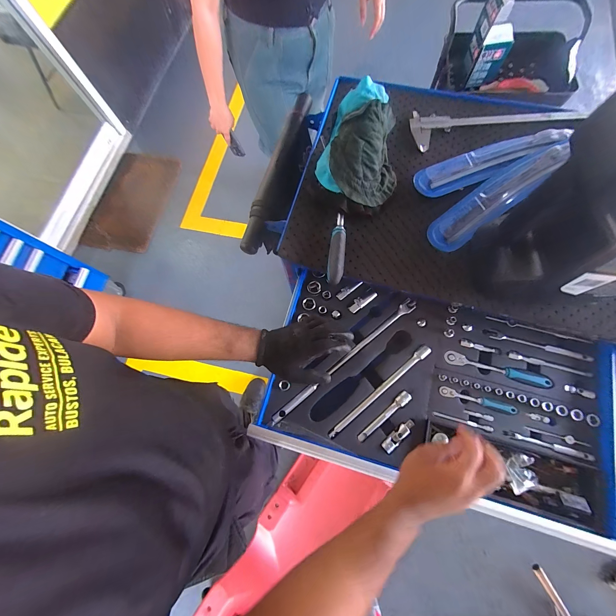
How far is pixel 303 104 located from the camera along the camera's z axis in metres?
0.638

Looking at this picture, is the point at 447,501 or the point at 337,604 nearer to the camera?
the point at 337,604

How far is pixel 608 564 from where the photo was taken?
1082 mm

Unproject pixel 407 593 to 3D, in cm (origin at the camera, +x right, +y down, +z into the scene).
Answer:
(40.2, 115.3, 108.1)

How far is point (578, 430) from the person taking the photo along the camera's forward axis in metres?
0.468

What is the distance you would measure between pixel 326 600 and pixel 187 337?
36.6 cm

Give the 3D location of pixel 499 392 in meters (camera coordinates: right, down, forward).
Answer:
(0.347, 0.154, 0.485)

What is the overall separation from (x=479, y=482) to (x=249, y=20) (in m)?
1.236

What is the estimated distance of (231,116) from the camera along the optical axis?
3.206ft

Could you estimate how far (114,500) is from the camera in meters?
0.209

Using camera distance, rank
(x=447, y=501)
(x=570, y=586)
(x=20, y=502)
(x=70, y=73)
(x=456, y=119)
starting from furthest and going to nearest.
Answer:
(x=70, y=73), (x=570, y=586), (x=456, y=119), (x=447, y=501), (x=20, y=502)

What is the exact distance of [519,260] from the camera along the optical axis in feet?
1.262

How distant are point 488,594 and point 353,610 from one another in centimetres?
130.1

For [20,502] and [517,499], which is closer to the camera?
[20,502]

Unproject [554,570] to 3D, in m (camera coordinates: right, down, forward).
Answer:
(0.990, 1.056, 1.076)

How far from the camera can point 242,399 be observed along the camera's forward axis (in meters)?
1.341

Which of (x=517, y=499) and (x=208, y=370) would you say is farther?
(x=208, y=370)

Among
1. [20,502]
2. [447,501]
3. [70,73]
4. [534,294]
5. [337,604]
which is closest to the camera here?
[20,502]

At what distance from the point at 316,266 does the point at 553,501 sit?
55.2 centimetres

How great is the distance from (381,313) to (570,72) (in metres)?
1.136

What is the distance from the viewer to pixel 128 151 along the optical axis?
79.21 inches

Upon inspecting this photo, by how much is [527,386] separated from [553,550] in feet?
3.811

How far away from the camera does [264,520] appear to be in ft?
3.685
